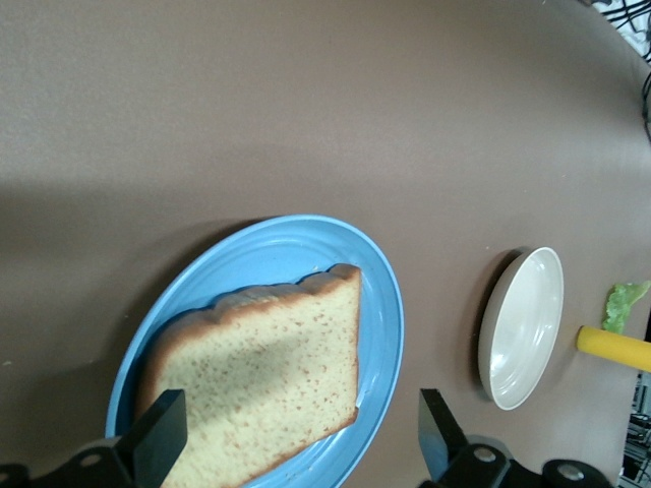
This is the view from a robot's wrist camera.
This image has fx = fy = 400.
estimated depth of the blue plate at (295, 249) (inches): 9.4
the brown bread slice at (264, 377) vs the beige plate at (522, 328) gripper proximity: brown bread slice
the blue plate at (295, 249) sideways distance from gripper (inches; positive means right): -0.4
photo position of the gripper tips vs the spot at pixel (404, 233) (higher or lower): lower
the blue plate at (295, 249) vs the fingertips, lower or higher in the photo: higher
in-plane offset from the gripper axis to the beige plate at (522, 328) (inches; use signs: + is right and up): (10.2, -2.8)
